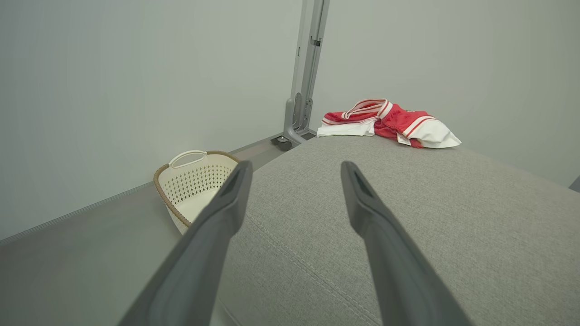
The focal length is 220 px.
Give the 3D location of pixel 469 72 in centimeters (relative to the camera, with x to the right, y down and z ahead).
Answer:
(51.6, -24.1, 61.5)

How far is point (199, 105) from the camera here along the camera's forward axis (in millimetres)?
613

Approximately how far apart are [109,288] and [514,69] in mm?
1072

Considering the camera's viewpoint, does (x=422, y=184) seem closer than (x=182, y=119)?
Yes

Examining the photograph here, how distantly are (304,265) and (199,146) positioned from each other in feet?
1.812

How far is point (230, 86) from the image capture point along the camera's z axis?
0.663 m

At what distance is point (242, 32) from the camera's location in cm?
60.9

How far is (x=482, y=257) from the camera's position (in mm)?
230

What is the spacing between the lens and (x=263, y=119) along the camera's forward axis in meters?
0.843

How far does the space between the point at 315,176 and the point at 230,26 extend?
49.0 centimetres

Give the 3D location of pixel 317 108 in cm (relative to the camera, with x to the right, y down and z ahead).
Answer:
(11.7, -20.4, 94.9)

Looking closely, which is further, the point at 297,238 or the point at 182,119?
the point at 182,119

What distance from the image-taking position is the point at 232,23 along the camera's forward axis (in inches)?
22.60

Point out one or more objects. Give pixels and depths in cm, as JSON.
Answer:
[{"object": "basket", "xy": [195, 181], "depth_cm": 61.4}, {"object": "garment", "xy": [398, 124], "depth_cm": 42.5}]

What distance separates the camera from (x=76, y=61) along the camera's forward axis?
0.380m

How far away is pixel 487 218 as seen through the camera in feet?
0.907

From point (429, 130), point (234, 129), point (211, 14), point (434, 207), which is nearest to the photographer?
point (434, 207)

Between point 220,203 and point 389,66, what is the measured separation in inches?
31.80
